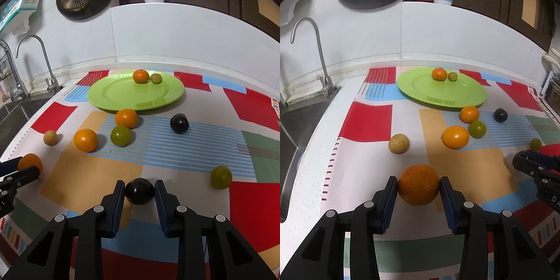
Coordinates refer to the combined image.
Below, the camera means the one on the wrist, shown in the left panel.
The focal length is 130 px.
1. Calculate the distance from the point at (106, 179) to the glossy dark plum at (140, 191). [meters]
0.06 m.
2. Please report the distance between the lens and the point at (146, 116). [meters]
0.22 m.
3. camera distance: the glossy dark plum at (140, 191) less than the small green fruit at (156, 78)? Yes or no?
Yes.
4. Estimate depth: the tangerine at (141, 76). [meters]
0.30 m.
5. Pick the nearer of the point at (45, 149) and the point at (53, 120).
The point at (45, 149).
